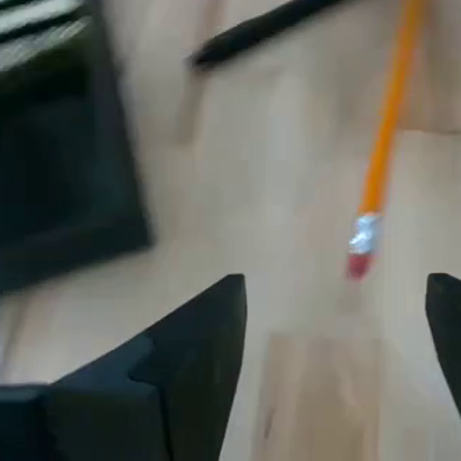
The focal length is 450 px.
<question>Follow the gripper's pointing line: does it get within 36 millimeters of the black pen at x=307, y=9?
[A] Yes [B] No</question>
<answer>B</answer>
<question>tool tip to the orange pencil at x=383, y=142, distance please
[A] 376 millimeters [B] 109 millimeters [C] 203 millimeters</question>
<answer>B</answer>
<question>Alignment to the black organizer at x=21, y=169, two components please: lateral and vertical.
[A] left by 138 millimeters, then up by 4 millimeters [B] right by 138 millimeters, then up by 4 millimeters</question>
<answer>A</answer>
